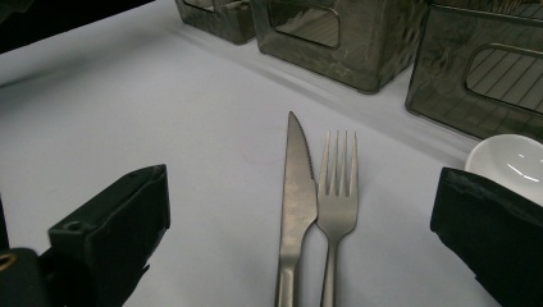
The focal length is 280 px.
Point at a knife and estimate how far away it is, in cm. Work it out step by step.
Location: (299, 214)
Edge pixels: (281, 209), (316, 211)
Size in the image = √((316 − 281)² + (211 − 209)²) = 35 px
Physical size ≈ 2.0 cm
Depth = focal length × physical size / size in the image = 280 × 2.0 / 35 = 16.0 cm
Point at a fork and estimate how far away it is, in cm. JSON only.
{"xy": [338, 201], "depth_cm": 16.3}
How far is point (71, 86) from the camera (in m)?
0.320
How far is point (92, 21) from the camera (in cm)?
48.9
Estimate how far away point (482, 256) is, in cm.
7.2
